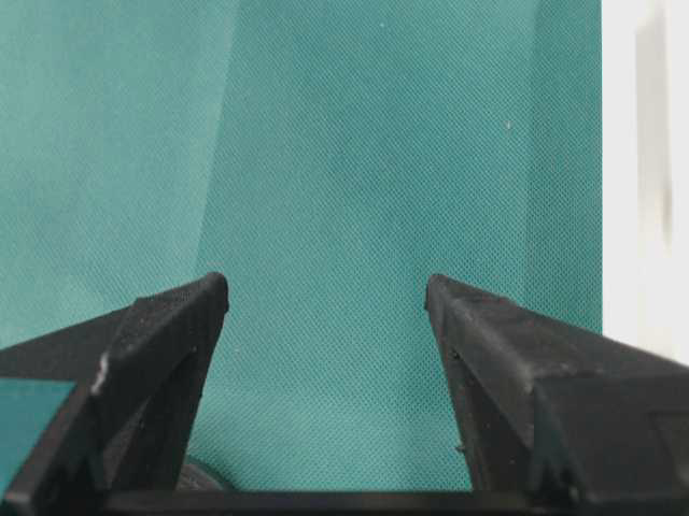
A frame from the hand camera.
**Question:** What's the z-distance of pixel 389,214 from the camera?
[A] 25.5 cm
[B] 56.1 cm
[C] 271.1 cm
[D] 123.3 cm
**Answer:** [A] 25.5 cm

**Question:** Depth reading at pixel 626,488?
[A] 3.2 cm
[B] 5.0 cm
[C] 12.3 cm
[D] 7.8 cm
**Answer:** [D] 7.8 cm

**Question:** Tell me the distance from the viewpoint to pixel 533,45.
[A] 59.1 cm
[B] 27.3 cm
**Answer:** [B] 27.3 cm

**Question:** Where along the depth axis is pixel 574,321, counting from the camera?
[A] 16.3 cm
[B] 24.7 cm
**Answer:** [B] 24.7 cm

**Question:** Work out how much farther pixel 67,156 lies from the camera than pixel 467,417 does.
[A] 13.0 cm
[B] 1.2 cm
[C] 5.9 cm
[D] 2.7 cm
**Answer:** [A] 13.0 cm

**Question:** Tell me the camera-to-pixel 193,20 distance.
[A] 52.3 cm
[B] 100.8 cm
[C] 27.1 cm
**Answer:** [C] 27.1 cm

